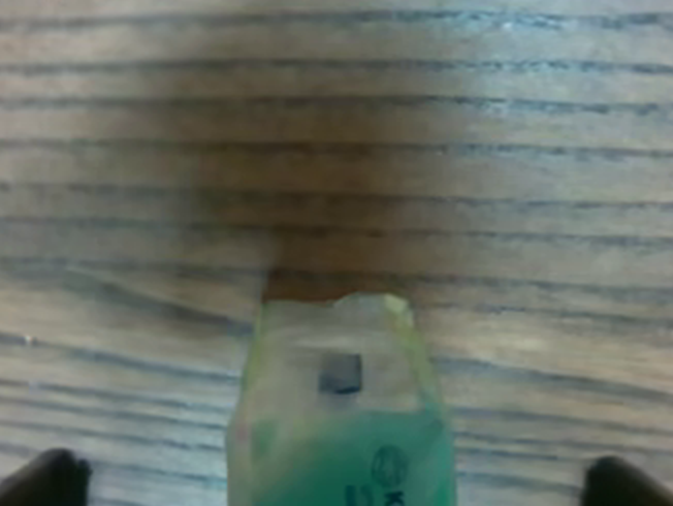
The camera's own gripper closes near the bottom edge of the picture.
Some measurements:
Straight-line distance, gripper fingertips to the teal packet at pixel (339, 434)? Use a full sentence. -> The straight-line distance between the gripper tips and the teal packet at pixel (339, 434) is 3 centimetres.
